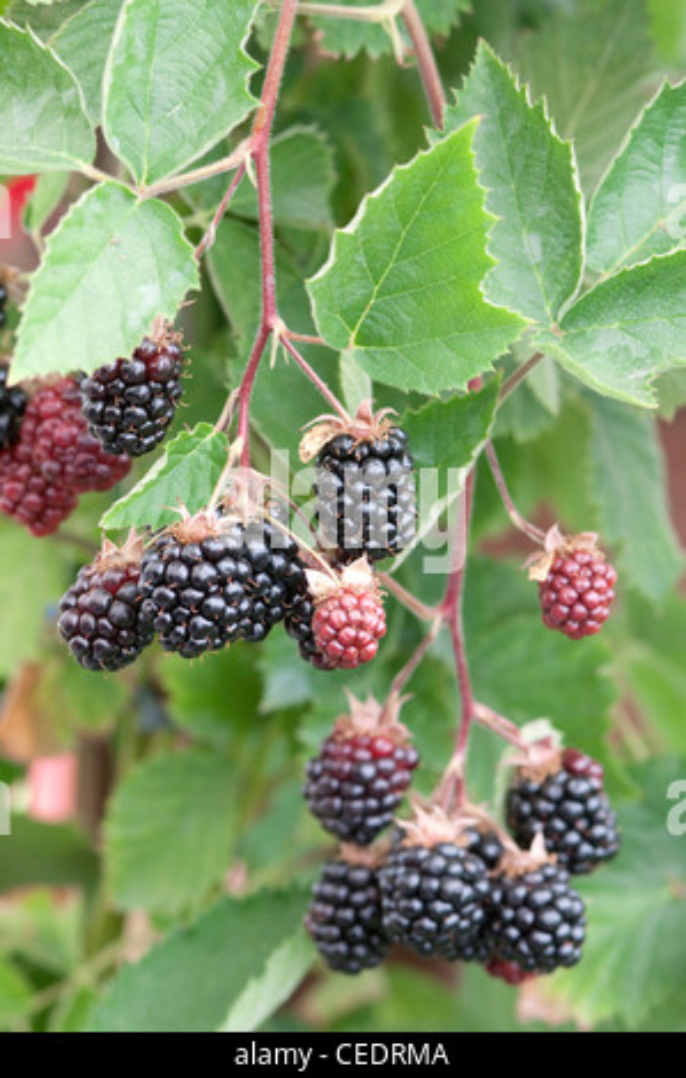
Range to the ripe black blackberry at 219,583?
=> 11.3 in
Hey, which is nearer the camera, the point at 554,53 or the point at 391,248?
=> the point at 391,248
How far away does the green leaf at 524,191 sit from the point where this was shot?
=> 12.9 in
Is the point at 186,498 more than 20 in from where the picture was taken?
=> no
